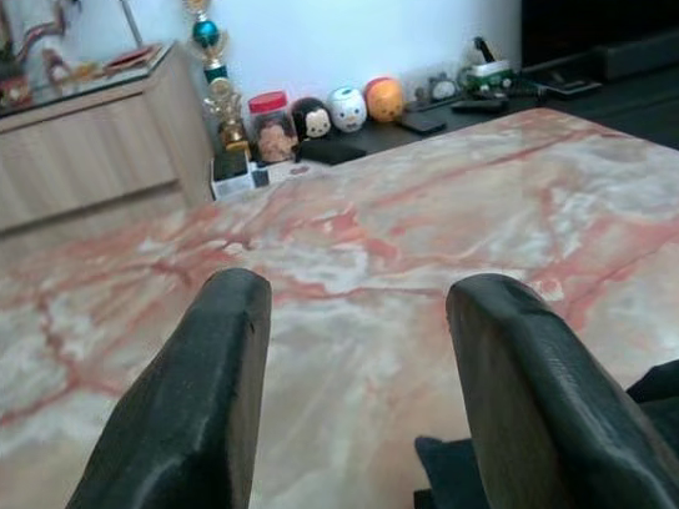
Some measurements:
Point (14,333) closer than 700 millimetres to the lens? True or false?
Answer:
True.
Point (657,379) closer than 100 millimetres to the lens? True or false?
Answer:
False.
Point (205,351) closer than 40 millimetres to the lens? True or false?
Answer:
False.
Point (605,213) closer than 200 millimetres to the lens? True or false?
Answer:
False.
